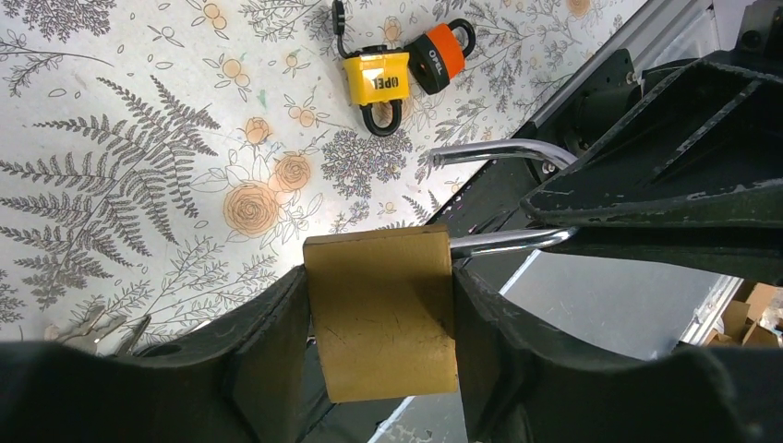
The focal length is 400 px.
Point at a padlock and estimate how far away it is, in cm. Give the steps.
Pixel: (436, 64)
Opposite edges: (430, 31), (456, 73)
Apparent span = sqrt((456 - 430)**2 + (73 - 31)**2) = 49 px
Physical span ~ 4.0 cm
Depth = focal length * physical span / apparent span = 400 * 4.0 / 49 = 32.7 cm
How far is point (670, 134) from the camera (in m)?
0.138
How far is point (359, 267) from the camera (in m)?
0.133
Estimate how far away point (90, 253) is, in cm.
24.9
